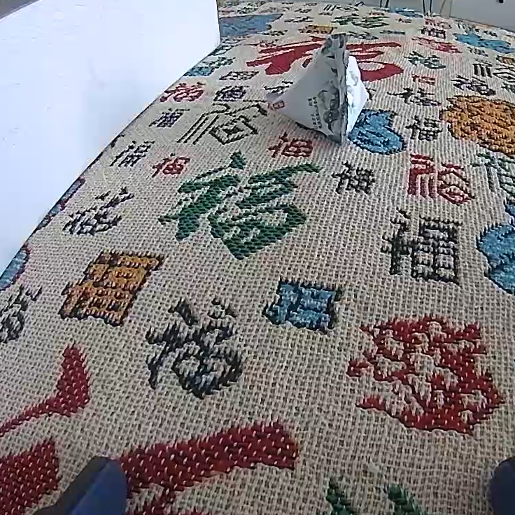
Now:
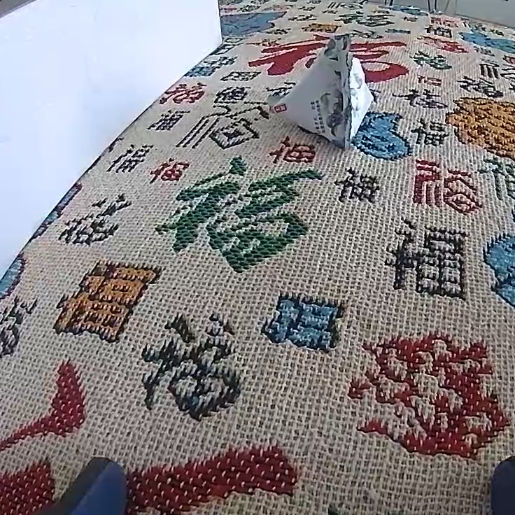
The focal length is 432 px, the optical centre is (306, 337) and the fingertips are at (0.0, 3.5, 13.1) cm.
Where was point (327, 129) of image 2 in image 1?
[324, 125]
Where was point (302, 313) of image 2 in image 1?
[301, 297]
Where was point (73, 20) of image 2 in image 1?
[74, 21]
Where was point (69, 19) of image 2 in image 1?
[70, 20]
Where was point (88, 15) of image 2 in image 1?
[88, 16]
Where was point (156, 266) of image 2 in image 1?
[159, 254]
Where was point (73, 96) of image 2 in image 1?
[74, 95]
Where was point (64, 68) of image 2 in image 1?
[70, 64]
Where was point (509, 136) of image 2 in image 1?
[501, 131]
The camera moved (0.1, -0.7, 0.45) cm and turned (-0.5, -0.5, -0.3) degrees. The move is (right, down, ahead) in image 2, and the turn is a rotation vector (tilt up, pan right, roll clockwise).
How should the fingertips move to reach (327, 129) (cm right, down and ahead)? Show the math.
Match in image 1: (324, 125)
Lens distortion: too large to triangulate
Depth by eye ≈ 19.3 cm
Right of the camera ≈ 1.0 cm
Down from the camera ≈ -10.1 cm
From the fingertips = (right, down, depth) − fingertips = (1.0, -10.1, 19.3) − (0.0, 3.5, 13.1) = (1.0, -13.6, 6.2) cm
Is that point where the fingertips would close? no
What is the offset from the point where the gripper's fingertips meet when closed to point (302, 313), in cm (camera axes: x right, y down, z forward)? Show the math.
Match in image 1: (301, 297)
Lens distortion: small
Corrected for the turn = (301, 297) rotated by (0.5, 0.5, 0.3) degrees = (305, 293)
Shift in y = 293 − 313 = -20 px
Pixels from centre = 293 − 337 = -44 px
Depth = (focal length × move down − pixels from centre × move ahead) ÷ shift = (432 × (-0.7) − (-44) × 0.45) ÷ (-20) = (-302.4 − (-19.8)) ÷ (-20) = -282.6 ÷ (-20) = 14.1 cm
Right of the camera = (x − centre x) × depth ÷ focal length = (302 − 306) × 14.1 ÷ 432 = -0.1 cm
Down from the camera = (y − centre y) × depth ÷ focal length = (313 − 337) × 14.1 ÷ 432 = -0.8 cm
From the fingertips = (right, down, depth) − fingertips = (-0.1, -0.8, 14.1) − (0.0, 3.5, 13.1) = (-0.1, -4.3, 1.0) cm
Is that point where the fingertips would close? no
